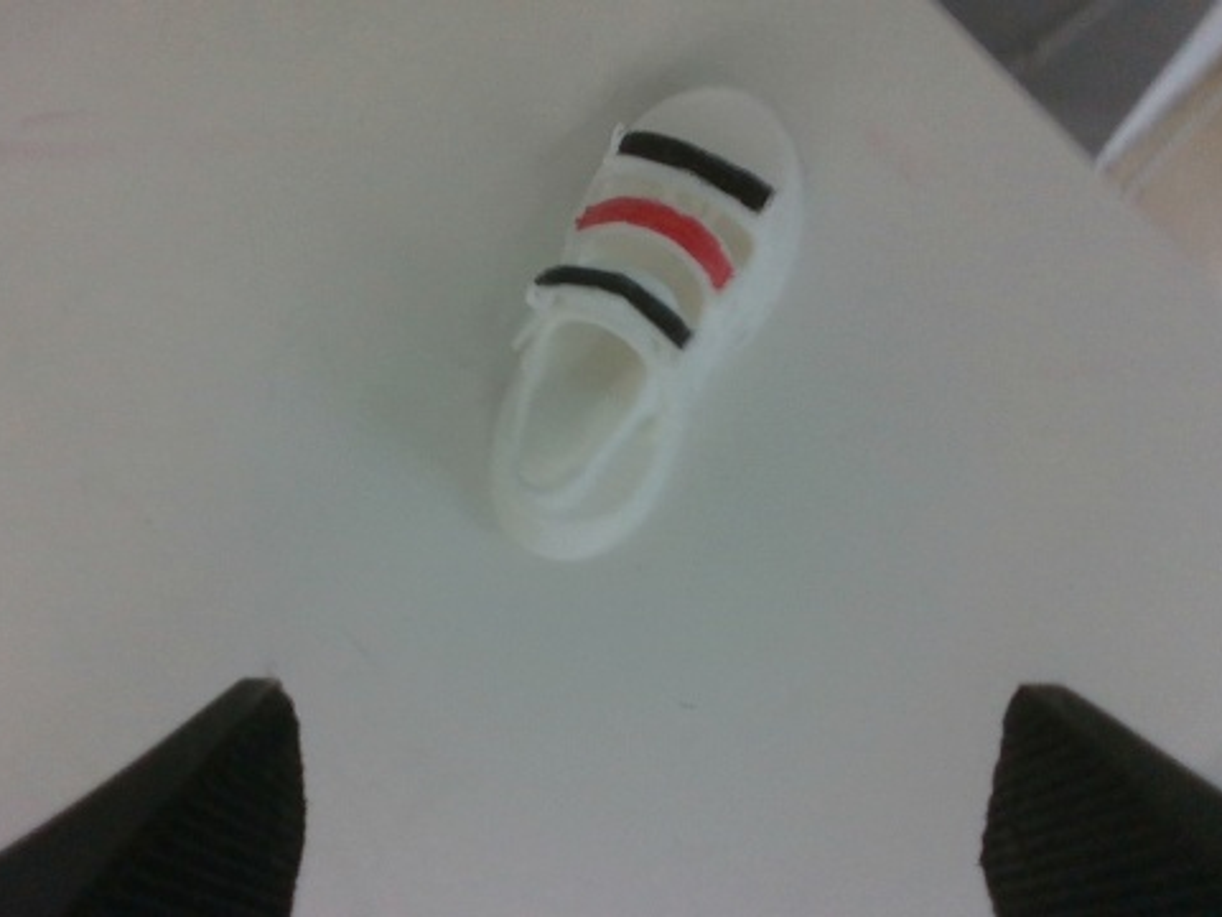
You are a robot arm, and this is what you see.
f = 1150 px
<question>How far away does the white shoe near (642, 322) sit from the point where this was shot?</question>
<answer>Approximately 26.1 cm</answer>
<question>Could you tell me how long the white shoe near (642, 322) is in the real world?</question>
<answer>Approximately 12.9 cm</answer>
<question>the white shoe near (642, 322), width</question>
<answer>Approximately 4.9 cm</answer>
